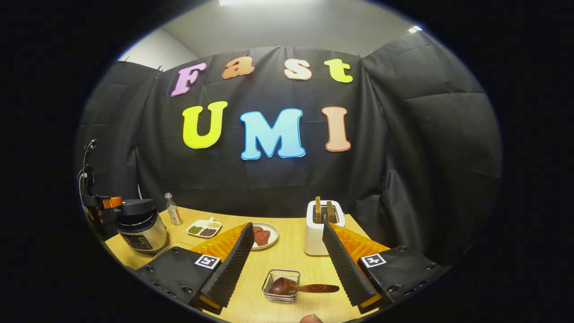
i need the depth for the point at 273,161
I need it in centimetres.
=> ~78.4 cm
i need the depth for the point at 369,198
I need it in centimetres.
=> ~77.2 cm
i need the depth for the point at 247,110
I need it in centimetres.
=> ~76.8 cm
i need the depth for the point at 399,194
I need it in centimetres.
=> ~63.9 cm
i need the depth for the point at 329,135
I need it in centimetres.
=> ~78.6 cm
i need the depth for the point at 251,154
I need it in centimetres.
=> ~77.6 cm
